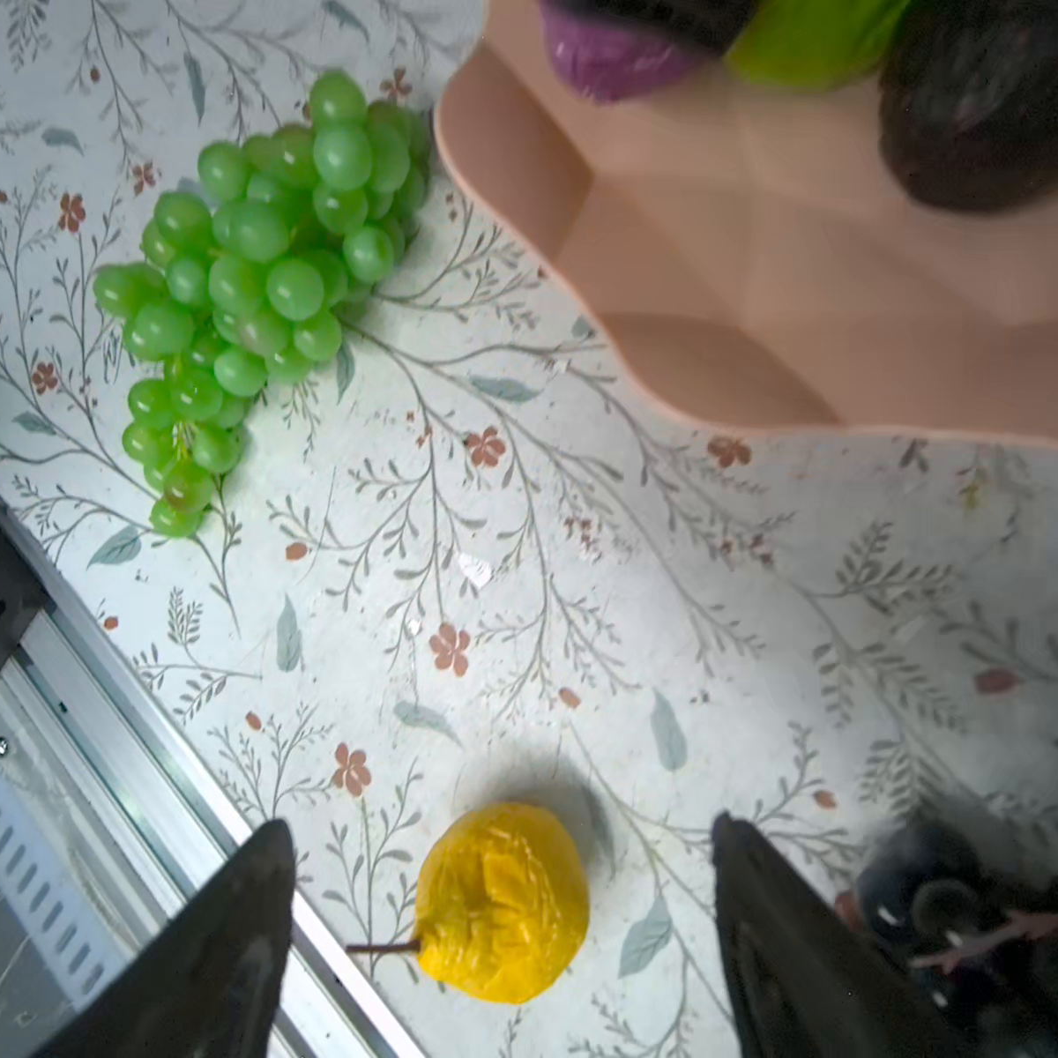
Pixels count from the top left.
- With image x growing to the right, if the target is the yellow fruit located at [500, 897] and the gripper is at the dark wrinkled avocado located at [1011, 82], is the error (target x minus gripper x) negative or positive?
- negative
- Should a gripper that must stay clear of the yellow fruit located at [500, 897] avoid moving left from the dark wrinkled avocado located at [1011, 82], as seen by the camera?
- yes
